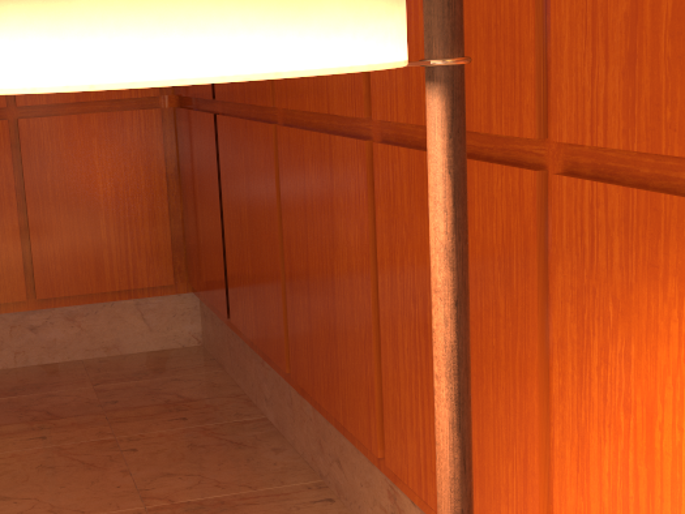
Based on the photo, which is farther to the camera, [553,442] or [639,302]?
[553,442]

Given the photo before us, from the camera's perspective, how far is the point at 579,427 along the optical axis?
1806mm

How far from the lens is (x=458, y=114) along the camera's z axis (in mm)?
886

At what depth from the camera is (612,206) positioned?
1.66 metres

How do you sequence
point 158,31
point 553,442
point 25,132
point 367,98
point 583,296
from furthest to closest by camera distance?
1. point 25,132
2. point 367,98
3. point 553,442
4. point 583,296
5. point 158,31

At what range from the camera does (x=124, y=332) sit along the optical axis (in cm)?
494

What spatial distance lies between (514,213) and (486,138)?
185 millimetres

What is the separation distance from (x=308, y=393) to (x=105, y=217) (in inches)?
72.6

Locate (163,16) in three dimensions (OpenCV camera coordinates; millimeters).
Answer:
(-103, -138, 662)

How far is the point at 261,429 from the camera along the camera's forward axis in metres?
3.89

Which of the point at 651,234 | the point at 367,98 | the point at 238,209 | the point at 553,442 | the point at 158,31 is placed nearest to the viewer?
the point at 158,31

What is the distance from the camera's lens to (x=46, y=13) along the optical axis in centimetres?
68

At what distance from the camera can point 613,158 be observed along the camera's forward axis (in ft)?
5.52

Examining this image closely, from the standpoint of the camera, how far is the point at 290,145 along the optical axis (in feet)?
10.5

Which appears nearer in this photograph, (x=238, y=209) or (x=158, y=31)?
(x=158, y=31)

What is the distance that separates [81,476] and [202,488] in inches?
16.3

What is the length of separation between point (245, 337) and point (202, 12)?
136 inches

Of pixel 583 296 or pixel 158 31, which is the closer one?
pixel 158 31

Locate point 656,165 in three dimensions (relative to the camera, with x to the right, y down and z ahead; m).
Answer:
(0.42, -0.12, 1.59)

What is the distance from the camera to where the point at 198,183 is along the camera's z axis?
4.50 m

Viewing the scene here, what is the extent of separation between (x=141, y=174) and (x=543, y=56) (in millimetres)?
3191

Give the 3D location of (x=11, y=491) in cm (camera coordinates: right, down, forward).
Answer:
(-100, 71, 340)

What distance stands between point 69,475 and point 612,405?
2.24 metres
